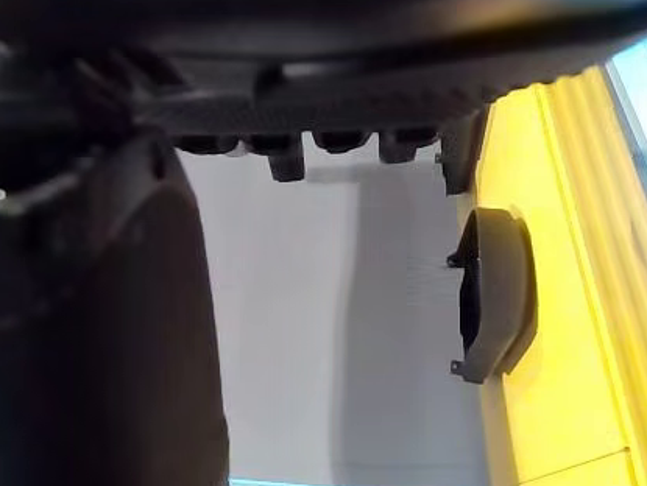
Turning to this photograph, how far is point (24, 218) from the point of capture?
1.68 inches

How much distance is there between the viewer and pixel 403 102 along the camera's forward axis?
6.9 cm

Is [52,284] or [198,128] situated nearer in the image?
[52,284]

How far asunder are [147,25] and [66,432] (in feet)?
0.153

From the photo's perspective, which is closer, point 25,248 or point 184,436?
point 25,248

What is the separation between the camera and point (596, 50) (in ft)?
0.206

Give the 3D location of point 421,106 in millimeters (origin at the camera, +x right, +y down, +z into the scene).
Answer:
(14, -20, 71)

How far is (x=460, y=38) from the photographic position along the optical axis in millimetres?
58

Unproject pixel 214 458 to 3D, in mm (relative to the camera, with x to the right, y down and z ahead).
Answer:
(-19, 37, 79)

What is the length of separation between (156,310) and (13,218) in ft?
0.076

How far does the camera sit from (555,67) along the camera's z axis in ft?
0.213

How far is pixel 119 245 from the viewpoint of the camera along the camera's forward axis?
54 millimetres

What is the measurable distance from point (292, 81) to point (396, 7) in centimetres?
1.5

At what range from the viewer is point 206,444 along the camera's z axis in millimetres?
75

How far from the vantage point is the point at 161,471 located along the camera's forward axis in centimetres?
6.3

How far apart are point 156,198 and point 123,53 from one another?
0.018 m

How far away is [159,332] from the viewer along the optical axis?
61mm

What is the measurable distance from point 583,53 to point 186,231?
0.058 meters

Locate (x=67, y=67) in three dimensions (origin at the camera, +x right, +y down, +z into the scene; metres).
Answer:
(-0.029, -0.020, 0.051)
